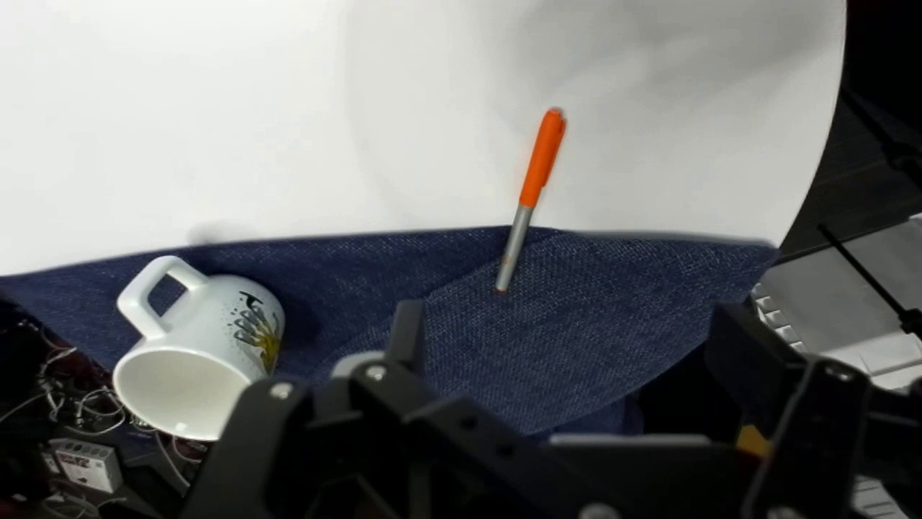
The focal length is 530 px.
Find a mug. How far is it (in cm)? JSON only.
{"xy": [217, 331], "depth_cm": 32.7}
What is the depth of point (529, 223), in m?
0.369
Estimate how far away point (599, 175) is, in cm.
35.0
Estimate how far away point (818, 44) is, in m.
0.305
